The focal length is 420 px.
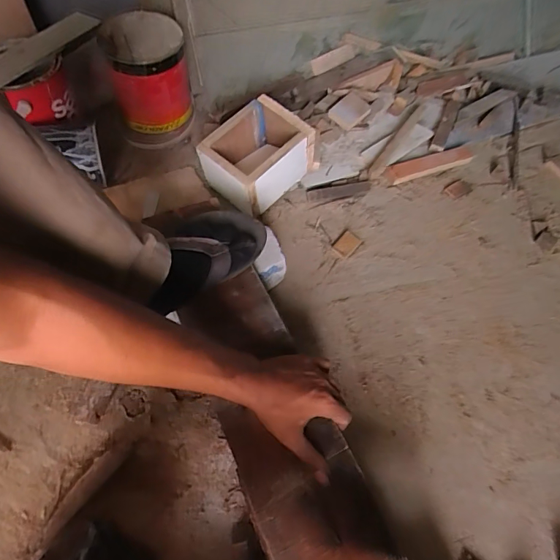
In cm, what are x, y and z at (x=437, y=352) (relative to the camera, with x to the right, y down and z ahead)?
(23.6, 10.9, 63.6)

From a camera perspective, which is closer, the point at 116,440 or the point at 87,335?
the point at 87,335

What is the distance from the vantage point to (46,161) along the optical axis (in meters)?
0.289

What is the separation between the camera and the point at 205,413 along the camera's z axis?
561mm

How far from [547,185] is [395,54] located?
43.8 cm

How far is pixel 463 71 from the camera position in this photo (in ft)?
3.378

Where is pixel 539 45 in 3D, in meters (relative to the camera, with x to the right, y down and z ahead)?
(0.689, -0.621, 1.123)

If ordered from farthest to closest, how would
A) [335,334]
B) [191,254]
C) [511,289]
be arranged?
[511,289], [335,334], [191,254]

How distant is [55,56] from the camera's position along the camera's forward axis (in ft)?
2.369

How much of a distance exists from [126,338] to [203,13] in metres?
0.757

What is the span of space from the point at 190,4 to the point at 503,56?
794 millimetres

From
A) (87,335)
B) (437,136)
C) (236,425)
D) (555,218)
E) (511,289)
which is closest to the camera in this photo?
(87,335)

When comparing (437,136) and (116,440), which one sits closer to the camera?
(116,440)

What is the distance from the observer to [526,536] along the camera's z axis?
1.685 feet

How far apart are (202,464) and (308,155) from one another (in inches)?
20.40

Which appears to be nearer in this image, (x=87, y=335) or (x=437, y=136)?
(x=87, y=335)

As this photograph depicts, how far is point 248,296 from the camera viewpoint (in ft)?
1.851

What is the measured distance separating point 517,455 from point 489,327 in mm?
188

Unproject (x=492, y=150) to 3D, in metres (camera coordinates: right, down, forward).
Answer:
(0.454, -0.277, 0.905)

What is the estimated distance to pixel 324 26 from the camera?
91.8cm

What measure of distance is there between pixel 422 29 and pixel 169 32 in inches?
23.74

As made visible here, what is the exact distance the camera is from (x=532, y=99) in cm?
100.3

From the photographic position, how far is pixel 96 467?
51.0cm
